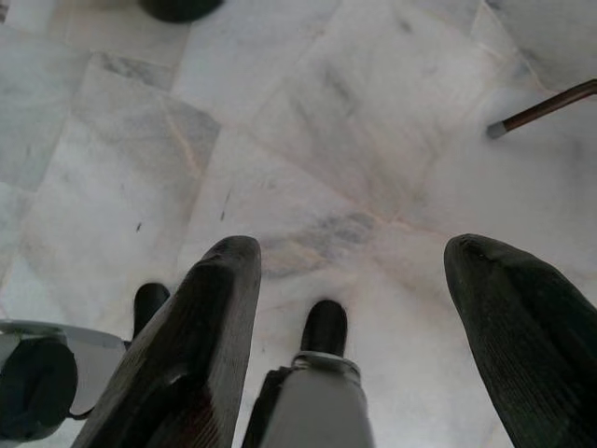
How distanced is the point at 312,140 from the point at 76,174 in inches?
18.35

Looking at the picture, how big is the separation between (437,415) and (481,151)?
0.46 metres

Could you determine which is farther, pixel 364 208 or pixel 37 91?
pixel 37 91

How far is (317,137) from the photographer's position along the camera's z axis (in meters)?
0.69

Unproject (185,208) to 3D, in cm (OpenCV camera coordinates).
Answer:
(-21.0, -2.1, 70.3)

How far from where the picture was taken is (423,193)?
66.6cm

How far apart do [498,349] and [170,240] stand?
68.2 cm

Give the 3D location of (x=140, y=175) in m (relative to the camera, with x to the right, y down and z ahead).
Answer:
(-0.301, -0.085, 0.722)

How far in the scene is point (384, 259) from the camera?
65.6 cm

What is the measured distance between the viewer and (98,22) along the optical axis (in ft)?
2.63

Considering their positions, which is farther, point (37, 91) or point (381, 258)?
point (37, 91)

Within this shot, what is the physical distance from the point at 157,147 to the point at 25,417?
527mm

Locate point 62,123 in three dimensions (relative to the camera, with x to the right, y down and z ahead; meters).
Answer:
(-0.476, -0.196, 0.763)

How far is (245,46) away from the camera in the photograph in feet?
2.40

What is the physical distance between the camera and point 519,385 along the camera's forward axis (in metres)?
0.07

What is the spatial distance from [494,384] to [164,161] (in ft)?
2.37

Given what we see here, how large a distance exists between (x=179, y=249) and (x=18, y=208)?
348 mm

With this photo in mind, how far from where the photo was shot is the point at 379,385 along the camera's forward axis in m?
0.63

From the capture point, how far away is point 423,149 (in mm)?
676

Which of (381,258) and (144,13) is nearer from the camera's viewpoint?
(381,258)

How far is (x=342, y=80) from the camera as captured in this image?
704 mm
